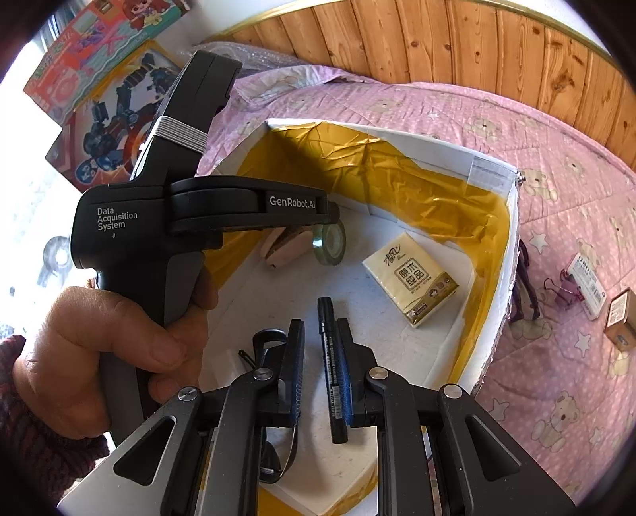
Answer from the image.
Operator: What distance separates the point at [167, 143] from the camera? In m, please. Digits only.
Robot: 0.076
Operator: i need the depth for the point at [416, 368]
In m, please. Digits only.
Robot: 0.183
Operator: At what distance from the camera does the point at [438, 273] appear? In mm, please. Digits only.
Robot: 189
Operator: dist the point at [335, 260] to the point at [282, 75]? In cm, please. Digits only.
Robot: 49.2
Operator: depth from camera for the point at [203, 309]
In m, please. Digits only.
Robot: 0.123
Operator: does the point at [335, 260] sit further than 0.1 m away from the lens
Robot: Yes
